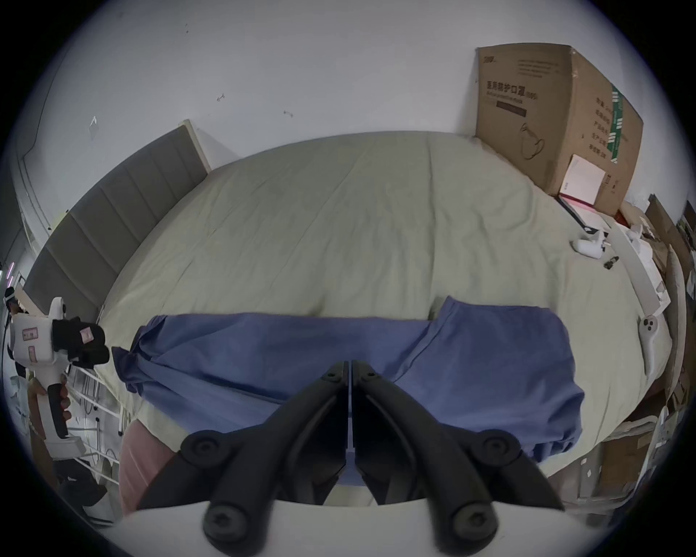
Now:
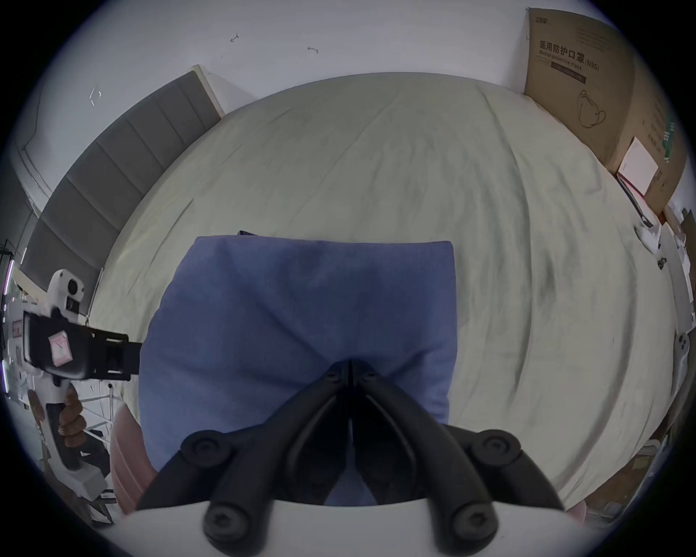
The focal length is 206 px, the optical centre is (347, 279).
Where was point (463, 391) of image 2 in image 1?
hidden
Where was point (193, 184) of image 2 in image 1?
[191, 246]
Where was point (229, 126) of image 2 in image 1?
[216, 186]
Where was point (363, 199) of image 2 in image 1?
[313, 270]
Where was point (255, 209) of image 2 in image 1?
[244, 276]
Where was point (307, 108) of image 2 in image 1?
[281, 180]
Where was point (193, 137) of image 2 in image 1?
[184, 192]
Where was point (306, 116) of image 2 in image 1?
[280, 190]
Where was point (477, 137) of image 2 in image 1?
[406, 205]
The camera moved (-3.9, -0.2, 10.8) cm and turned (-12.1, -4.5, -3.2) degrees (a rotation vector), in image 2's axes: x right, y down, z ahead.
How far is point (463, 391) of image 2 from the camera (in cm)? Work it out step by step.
Match in image 1: hidden, so can't triangulate
Depth by eye ≈ 10.5 cm
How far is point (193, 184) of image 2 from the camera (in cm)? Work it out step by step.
Match in image 1: (191, 246)
Lens distortion: too large to triangulate
Depth by eye ≈ 31.6 cm
